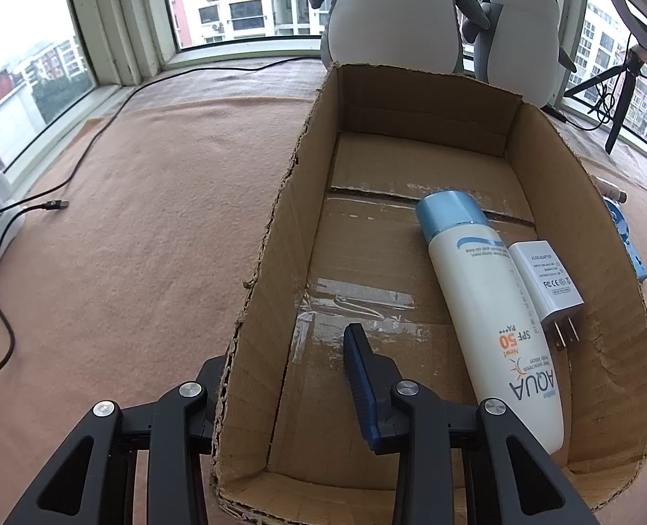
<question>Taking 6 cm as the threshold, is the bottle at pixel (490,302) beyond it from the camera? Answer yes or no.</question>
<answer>yes</answer>
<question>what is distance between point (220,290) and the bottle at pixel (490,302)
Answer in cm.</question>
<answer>~13 cm</answer>
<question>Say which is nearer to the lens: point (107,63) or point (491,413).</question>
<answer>point (491,413)</answer>
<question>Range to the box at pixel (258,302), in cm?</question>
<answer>~8 cm</answer>
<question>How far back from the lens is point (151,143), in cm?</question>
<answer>~24 cm</answer>
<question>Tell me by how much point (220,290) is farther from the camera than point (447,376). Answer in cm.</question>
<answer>~3 cm</answer>
